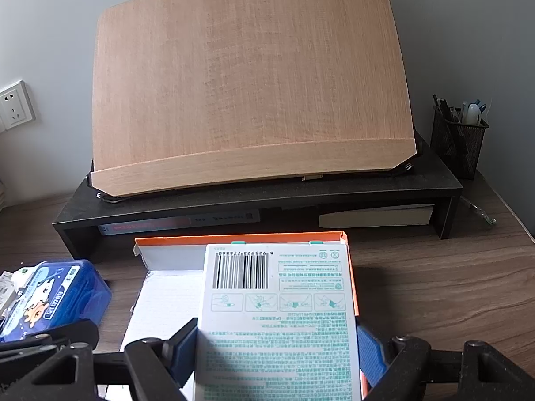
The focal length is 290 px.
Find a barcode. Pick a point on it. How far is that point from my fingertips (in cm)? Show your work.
Where the fingertips would meet: pixel (280, 314), depth ≈ 12.9 cm
Barcode: pixel (241, 270), depth ≈ 12.6 cm
Ahead = object depth − fingertip depth = 12.6 − 12.9 = -0.3 cm
Right of the fingertips ≈ -1.7 cm
Down from the fingertips ≈ -2.0 cm
Straight-line distance = √(ahead² + right² + down²) = √((-0.3)² + (-1.7)² + (-2.0)²) = 2.6 cm
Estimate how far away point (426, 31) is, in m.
0.308
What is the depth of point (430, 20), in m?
0.296
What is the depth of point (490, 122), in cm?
38.4
